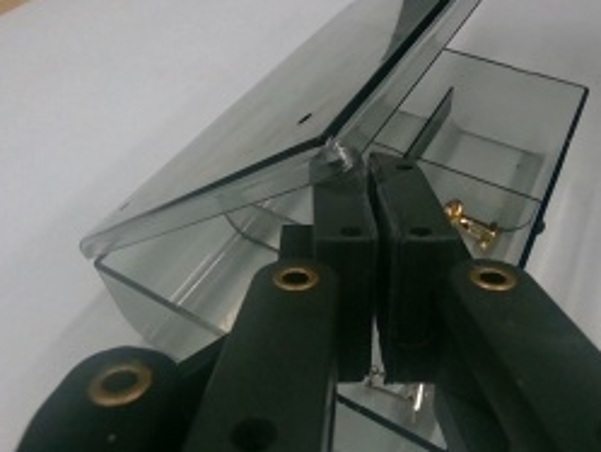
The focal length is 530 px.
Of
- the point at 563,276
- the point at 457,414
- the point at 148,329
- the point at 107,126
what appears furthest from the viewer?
the point at 107,126

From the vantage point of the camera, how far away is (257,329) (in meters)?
0.065

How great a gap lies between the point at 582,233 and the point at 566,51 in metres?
0.161

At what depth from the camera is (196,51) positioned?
343 millimetres

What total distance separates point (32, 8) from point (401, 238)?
410 mm

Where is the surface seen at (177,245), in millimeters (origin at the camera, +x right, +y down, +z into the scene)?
(-52, 8, 227)

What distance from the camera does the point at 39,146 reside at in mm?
284

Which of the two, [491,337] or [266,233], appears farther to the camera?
[266,233]

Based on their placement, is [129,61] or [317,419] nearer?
[317,419]

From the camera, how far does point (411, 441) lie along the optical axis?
0.132 m

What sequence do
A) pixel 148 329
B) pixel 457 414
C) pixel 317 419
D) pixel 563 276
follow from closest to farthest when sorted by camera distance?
pixel 317 419 → pixel 457 414 → pixel 148 329 → pixel 563 276

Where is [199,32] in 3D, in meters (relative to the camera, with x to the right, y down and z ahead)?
(-0.069, -0.133, 0.359)

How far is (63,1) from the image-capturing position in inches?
15.55

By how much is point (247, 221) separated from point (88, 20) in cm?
23.7

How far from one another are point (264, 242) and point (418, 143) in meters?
0.087

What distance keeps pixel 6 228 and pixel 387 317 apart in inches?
8.75

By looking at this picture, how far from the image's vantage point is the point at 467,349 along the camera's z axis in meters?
0.067

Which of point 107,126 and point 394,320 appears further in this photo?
point 107,126

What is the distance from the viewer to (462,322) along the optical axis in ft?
0.226

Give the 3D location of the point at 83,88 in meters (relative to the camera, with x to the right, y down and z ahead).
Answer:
(-0.131, -0.083, 0.319)

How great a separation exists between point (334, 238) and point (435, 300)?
0.018 metres

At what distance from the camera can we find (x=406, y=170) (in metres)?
0.099

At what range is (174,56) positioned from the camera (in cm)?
33.9
